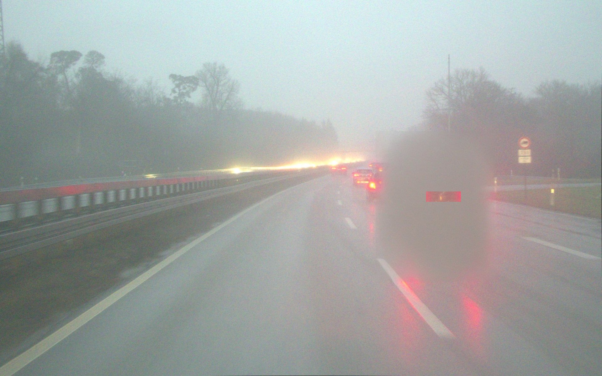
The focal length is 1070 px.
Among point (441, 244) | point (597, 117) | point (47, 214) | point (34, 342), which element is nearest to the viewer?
point (34, 342)

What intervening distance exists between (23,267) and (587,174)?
40633mm

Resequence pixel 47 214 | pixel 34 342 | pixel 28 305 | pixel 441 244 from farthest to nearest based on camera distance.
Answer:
pixel 441 244, pixel 47 214, pixel 28 305, pixel 34 342

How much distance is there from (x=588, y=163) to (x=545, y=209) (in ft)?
9.76

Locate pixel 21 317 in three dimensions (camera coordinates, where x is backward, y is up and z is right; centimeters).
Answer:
(-1076, -133, -277)

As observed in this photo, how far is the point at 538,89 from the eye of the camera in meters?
51.9

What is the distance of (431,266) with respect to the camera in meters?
21.4

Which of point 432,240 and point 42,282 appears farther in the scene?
point 432,240

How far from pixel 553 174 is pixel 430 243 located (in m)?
32.0

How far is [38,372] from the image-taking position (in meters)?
8.20

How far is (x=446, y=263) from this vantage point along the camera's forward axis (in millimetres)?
21539

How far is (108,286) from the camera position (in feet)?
45.2

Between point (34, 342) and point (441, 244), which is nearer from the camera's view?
point (34, 342)

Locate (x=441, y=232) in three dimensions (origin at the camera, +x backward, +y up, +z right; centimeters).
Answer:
(-2152, -97, 285)

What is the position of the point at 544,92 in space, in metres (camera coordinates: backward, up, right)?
(-51.87, 4.39, 11.87)

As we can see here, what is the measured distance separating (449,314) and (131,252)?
8.00 metres

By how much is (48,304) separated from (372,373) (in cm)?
507

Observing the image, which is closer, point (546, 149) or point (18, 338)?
point (18, 338)

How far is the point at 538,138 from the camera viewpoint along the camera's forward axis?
5203 centimetres

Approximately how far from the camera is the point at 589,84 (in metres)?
51.4

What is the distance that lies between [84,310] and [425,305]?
3.86 metres

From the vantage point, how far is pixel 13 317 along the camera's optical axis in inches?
426

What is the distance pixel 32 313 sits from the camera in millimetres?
11240
